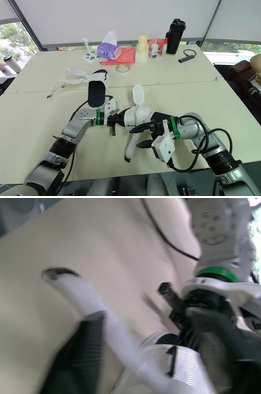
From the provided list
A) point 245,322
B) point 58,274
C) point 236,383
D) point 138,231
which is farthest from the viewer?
point 138,231

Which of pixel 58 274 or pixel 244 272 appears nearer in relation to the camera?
pixel 58 274

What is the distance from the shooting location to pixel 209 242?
0.689ft

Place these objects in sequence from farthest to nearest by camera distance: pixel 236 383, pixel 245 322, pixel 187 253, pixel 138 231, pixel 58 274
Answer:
1. pixel 187 253
2. pixel 138 231
3. pixel 245 322
4. pixel 58 274
5. pixel 236 383

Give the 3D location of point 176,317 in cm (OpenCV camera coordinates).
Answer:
(4.9, 2.3, 19.1)

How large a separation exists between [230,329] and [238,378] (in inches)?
0.76

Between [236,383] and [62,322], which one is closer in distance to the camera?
[236,383]

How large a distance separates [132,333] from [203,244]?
0.449 feet

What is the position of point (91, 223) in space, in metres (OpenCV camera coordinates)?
(-0.038, -0.070, 0.180)

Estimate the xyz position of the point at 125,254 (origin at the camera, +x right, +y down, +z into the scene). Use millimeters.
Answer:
(-5, -45, 202)

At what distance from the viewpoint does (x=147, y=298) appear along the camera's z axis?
0.207 metres

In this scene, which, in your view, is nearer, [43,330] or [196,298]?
[43,330]

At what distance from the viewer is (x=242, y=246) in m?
0.196

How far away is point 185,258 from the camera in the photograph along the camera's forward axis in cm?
30.2

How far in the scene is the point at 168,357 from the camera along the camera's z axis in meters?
0.130

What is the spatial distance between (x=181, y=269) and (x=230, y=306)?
124 millimetres

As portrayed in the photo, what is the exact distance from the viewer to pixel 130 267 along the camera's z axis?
7.89 inches

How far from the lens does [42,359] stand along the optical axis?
4.47 inches

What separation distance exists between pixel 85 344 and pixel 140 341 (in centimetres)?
11.1

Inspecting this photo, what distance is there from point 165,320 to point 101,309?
105 mm

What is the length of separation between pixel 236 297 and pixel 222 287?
0.016 metres

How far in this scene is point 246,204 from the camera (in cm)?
18.5

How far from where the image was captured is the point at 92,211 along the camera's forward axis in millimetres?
186
